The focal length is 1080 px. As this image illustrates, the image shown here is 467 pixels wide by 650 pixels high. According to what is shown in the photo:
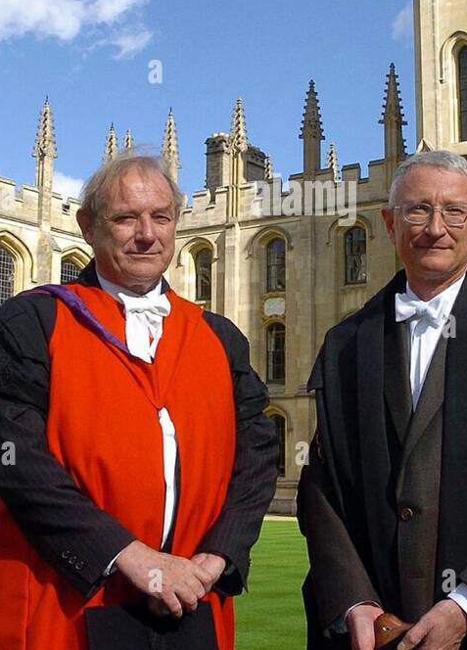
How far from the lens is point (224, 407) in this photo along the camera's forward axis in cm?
349

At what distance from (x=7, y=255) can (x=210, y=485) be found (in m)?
39.6

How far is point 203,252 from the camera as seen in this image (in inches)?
1660

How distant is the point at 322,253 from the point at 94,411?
34.5 m

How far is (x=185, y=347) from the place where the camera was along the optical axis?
3469 millimetres

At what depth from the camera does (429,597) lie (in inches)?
113

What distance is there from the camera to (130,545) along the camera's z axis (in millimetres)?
3065

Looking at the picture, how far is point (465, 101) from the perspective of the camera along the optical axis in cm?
3239

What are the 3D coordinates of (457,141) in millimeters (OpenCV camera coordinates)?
(6770, -5540, 32125)

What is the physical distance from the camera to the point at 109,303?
345cm

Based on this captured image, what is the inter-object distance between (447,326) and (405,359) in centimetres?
15

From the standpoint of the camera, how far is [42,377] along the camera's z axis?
324 centimetres

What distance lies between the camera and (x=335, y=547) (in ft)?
9.81

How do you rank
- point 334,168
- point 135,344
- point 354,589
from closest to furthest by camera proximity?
point 354,589 < point 135,344 < point 334,168

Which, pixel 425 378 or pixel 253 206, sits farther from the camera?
pixel 253 206

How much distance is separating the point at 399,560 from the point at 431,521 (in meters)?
0.13

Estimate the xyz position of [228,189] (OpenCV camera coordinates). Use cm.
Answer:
(-18, -511, 4061)

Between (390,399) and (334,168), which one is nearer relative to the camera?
(390,399)

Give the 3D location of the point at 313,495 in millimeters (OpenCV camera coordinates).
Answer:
(231, 486, 3135)

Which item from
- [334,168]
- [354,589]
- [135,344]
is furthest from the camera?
[334,168]

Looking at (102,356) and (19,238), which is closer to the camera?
(102,356)

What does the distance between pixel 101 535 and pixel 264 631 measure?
7.27 m

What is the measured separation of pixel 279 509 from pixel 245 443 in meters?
34.5
